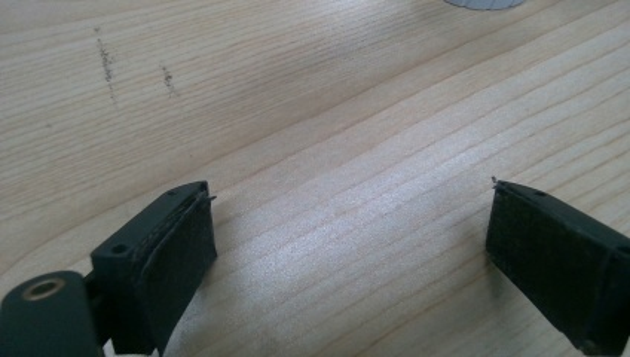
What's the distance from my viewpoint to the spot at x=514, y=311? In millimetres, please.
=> 93 mm
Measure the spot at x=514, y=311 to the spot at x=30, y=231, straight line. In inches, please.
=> 5.9 in
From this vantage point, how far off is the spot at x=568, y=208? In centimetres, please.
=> 7.0 cm
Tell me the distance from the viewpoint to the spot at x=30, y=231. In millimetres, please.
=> 101 mm
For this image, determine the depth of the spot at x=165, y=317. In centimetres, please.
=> 6.5 cm
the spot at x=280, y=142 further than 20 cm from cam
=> no
